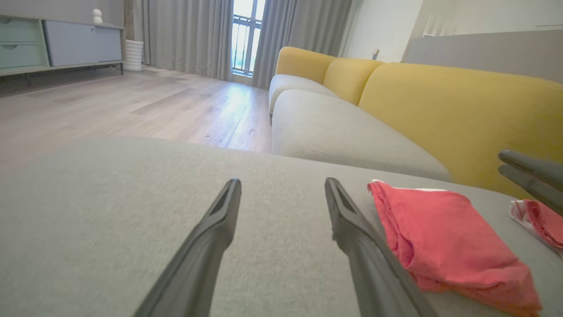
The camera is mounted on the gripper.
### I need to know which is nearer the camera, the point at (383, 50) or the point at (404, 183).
the point at (404, 183)

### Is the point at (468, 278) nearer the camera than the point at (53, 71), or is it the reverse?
the point at (468, 278)

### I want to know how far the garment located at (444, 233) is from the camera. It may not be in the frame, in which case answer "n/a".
22.0 centimeters

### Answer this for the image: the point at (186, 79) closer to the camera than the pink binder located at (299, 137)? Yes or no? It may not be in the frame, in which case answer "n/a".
n/a

